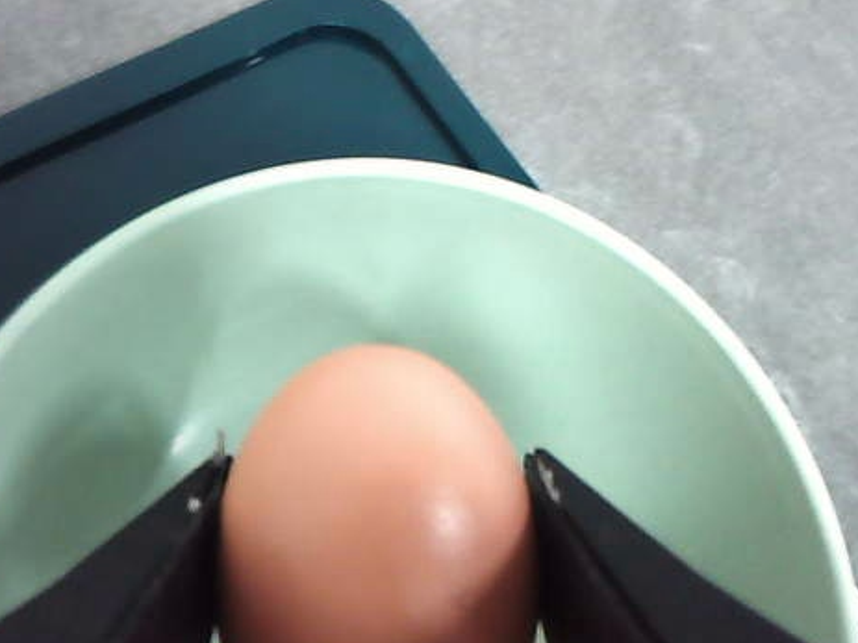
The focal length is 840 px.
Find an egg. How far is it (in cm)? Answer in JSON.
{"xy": [375, 566], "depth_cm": 9.7}
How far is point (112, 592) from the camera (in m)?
0.087
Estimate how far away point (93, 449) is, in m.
0.147
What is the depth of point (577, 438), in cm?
16.7
